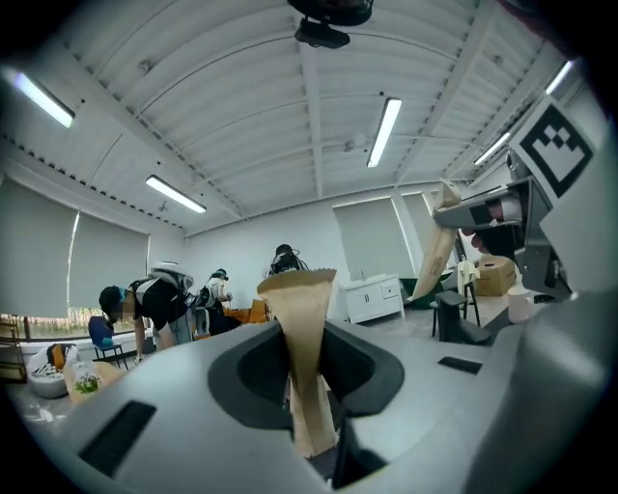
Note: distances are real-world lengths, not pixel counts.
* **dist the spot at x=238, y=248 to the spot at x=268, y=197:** 4.4 feet.
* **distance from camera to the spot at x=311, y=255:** 9.9 feet.
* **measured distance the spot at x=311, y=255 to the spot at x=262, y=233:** 4.0 feet.
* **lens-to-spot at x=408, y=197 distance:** 10.3 feet.
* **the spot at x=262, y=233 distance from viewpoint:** 10.5 feet.
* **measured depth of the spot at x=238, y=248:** 10.4 feet.
